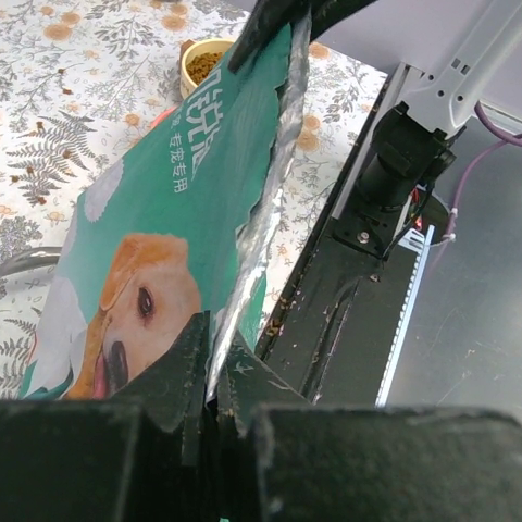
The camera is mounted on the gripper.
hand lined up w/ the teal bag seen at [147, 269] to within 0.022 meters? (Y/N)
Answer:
N.
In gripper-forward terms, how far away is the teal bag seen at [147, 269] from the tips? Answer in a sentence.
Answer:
The approach-axis offset between the TCP and the teal bag seen at [147, 269] is 4.3 centimeters.
